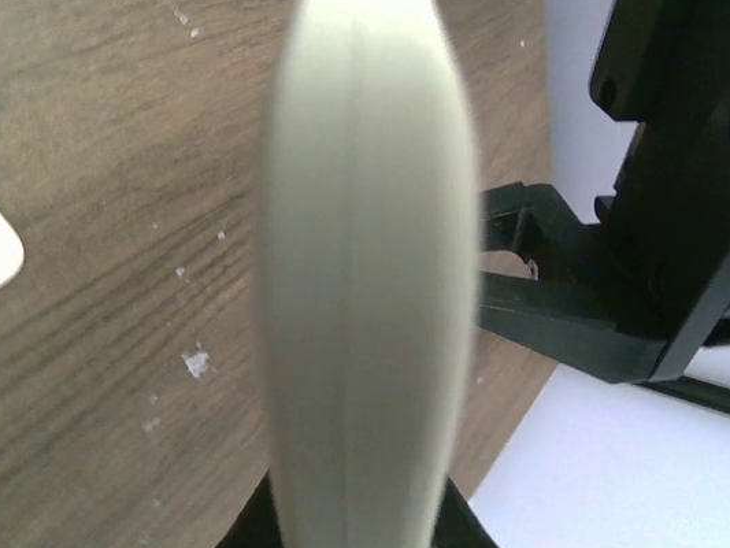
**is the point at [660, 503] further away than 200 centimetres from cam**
No.

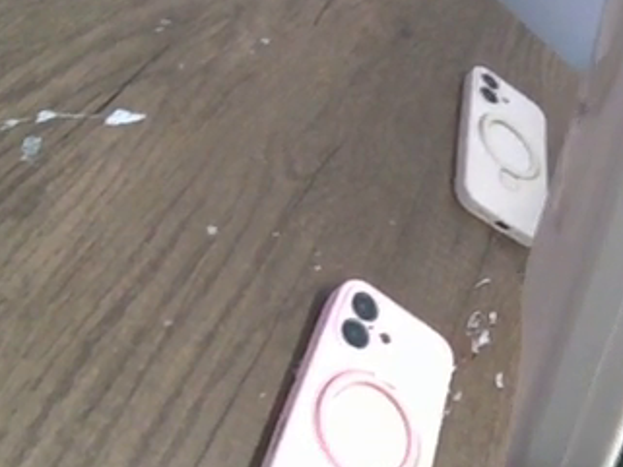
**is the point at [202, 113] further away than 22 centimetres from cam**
Yes.

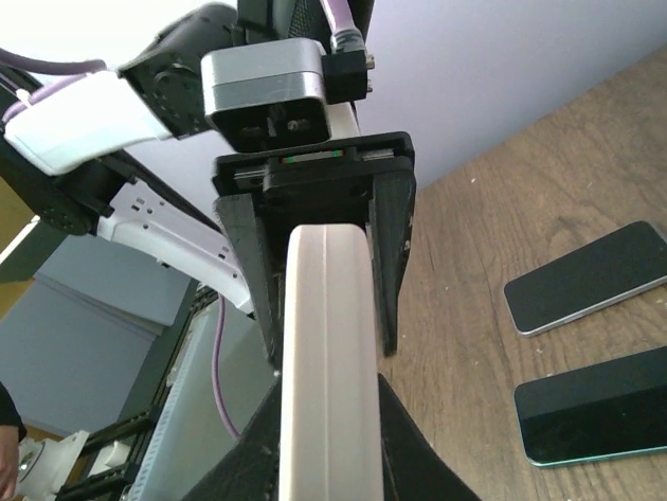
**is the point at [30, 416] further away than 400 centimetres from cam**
No.

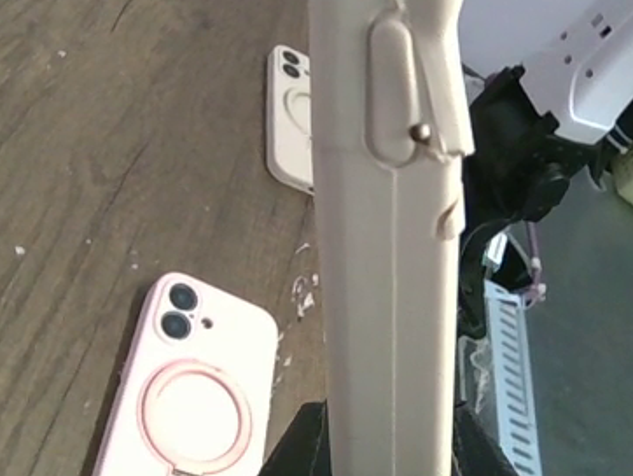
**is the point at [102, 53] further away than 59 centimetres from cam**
No.

